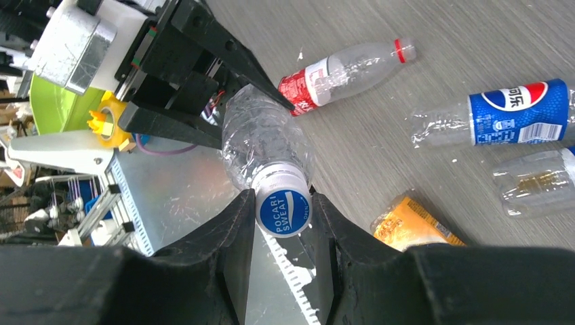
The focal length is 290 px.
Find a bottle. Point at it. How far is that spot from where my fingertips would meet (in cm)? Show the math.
Where the fingertips would meet: at (283, 196), depth ≈ 14.9 cm
Bottle: at (266, 150), depth ≈ 18.4 cm
Forward = object depth - fingertip depth = 18.4 - 14.9 = 3.5 cm
Right of the fingertips ≈ -1.1 cm
Down from the fingertips ≈ -2.5 cm
Straight-line distance = sqrt(forward^2 + right^2 + down^2) = sqrt(3.5^2 + (-1.1)^2 + (-2.5)^2) = 4.4 cm
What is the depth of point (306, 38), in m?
0.468
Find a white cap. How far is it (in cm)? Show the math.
Location: (280, 184)
Opposite edges: (278, 163), (287, 237)
Size in pixels = sqrt((287 - 278)^2 + (237 - 163)^2) = 75 px
Physical size ≈ 3.9 cm
Distance = focal length * physical size / size in pixels = 290 * 3.9 / 75 = 15.1 cm
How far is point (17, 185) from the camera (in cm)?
227.9
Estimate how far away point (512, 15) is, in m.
0.327
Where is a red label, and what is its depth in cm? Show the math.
Location: (292, 88)
Opposite edges: (290, 76), (304, 112)
Size in pixels = sqrt((304 - 290)^2 + (112 - 76)^2) = 39 px
Physical size ≈ 5.6 cm
Distance = focal length * physical size / size in pixels = 290 * 5.6 / 39 = 41.6 cm
